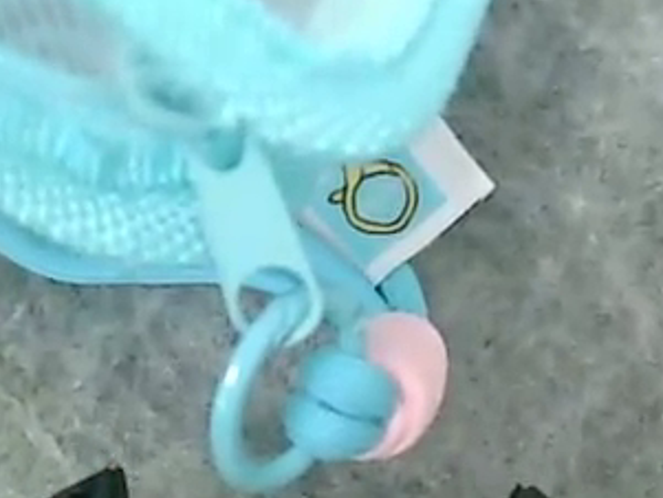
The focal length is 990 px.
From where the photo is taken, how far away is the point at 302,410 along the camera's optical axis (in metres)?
0.138

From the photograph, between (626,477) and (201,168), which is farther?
(626,477)

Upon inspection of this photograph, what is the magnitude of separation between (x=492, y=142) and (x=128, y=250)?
82 mm

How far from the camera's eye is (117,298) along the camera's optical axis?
0.160 metres

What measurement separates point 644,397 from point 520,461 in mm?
24

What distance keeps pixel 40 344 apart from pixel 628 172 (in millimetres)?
105

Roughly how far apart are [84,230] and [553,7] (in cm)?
10.6

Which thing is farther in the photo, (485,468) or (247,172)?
(485,468)

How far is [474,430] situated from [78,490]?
2.86 inches

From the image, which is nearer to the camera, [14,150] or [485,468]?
[14,150]

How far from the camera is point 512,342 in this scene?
0.172 metres

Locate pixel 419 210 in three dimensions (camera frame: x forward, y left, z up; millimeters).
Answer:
(173, -15, 6)

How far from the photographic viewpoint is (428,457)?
16.5 cm

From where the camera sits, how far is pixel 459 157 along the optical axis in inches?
6.95

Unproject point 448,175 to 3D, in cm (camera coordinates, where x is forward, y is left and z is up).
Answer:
(17.5, -2.0, 1.2)

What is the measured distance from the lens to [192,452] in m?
0.157

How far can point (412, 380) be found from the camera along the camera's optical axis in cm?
14.1

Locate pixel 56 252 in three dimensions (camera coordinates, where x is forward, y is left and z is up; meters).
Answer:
(0.157, 0.044, 0.000)

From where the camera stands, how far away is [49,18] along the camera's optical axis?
0.163m

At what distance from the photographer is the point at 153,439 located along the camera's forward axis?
0.512ft

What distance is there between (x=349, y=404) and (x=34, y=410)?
5.3 cm
